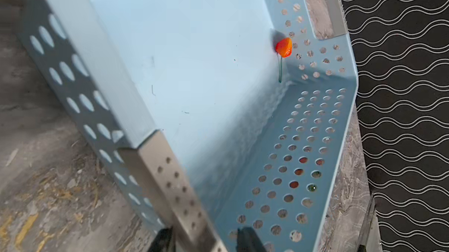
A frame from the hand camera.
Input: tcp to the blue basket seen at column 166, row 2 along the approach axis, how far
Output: 0.14 metres
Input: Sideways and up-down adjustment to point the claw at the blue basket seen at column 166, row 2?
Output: Left: 0.03 metres, up: 0.07 metres
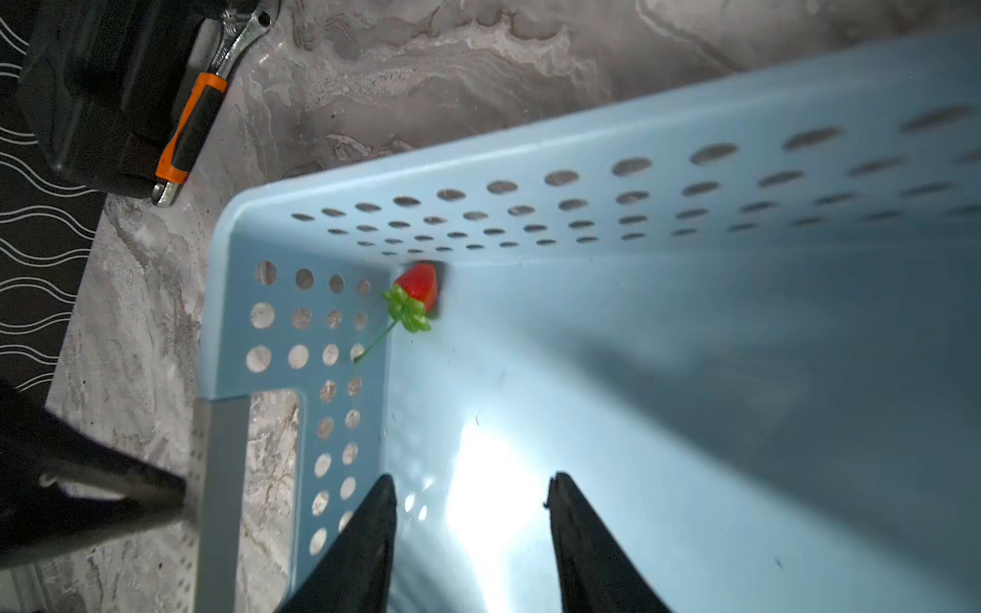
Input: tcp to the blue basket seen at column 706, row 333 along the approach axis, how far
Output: 0.04 metres
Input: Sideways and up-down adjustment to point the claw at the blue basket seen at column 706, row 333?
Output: Right: 0.08 metres, up: 0.02 metres
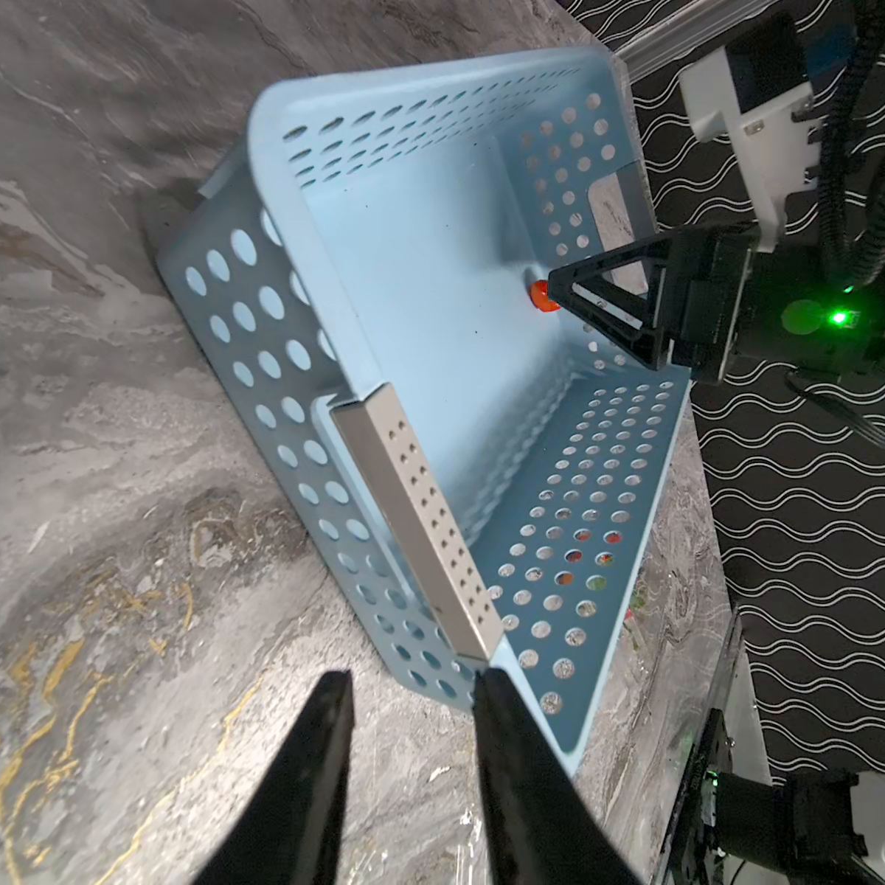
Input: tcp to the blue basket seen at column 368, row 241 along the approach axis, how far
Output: 0.19 metres
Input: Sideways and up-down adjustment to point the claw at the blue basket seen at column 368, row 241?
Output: Left: 0.02 metres, up: 0.05 metres
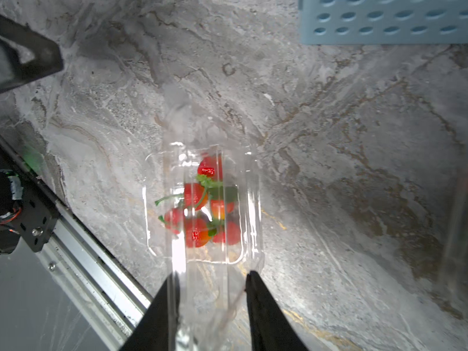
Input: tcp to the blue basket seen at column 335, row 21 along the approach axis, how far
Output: 0.11 metres
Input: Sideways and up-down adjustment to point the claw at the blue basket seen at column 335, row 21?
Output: Right: 0.08 metres, up: 0.12 metres
